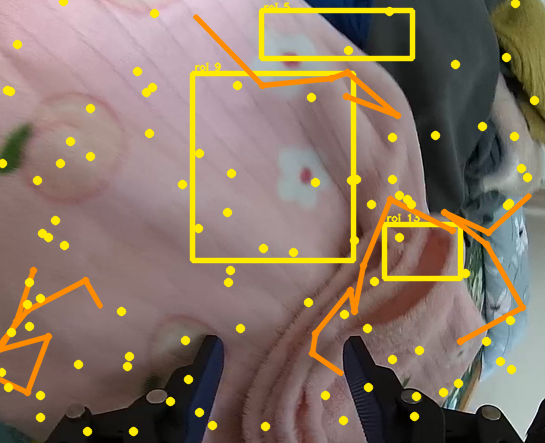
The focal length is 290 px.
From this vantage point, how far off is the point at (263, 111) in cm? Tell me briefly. About 13.0 cm.
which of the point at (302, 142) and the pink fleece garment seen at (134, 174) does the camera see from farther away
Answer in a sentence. It would be the point at (302, 142).
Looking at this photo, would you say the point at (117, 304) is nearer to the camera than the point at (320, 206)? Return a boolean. True
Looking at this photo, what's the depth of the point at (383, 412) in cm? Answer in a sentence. I'd say 6.5 cm.
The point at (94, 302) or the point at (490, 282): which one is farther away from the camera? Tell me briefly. The point at (490, 282), by depth.
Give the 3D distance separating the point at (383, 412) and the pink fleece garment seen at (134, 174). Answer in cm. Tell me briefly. Close to 11.9 cm.
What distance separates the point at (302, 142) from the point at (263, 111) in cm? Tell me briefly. About 2.5 cm apart.
